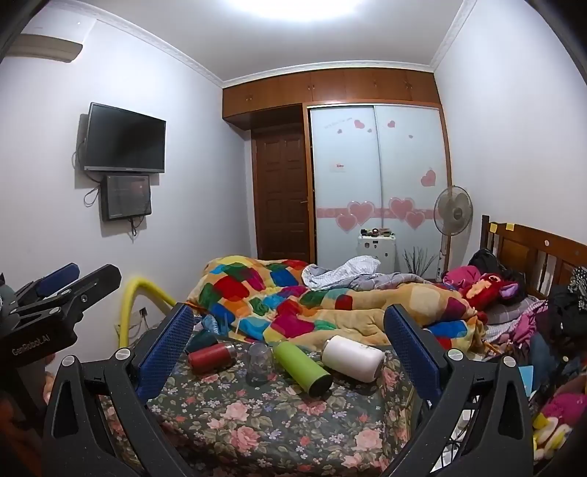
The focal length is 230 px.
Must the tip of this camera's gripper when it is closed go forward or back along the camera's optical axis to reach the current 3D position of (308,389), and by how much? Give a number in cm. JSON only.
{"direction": "forward", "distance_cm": 26.5}

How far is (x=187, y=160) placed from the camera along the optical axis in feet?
6.26

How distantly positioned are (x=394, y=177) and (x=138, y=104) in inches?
95.63

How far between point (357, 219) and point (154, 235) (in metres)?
1.92

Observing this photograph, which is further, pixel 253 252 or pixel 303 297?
pixel 253 252

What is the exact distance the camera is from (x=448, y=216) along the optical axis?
1511mm

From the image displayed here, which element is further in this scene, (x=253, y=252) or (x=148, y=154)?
(x=253, y=252)

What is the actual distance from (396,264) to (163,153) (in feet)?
7.91

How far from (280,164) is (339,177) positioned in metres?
1.06

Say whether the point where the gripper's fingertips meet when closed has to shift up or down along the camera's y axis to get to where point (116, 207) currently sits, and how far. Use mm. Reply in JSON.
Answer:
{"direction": "up", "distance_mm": 256}

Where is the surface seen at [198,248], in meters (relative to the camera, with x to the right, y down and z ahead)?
(-0.867, 0.057, 2.132)

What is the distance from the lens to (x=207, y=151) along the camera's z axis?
221.9 centimetres

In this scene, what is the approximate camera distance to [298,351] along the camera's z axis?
1.636 ft

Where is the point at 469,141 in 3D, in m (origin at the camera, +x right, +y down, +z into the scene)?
(1.588, -0.880, 1.336)

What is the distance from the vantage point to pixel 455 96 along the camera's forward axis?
1353mm

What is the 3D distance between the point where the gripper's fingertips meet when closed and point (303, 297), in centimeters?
98.1

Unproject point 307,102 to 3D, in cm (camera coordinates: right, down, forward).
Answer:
(22.8, -153.1, 213.4)

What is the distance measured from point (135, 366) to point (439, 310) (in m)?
0.92

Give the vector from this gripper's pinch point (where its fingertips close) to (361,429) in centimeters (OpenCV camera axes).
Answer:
(14.3, 32.0, 17.6)

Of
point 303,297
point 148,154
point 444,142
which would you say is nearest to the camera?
point 303,297

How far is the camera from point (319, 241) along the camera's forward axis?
243.9 centimetres

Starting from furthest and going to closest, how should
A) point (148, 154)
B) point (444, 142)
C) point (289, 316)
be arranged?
point (444, 142) > point (148, 154) > point (289, 316)

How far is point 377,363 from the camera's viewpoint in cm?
40.7

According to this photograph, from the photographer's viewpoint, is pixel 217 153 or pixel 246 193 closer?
pixel 217 153

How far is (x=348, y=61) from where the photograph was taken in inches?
73.16

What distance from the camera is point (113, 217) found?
109.9 centimetres

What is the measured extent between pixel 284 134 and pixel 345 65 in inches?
51.56
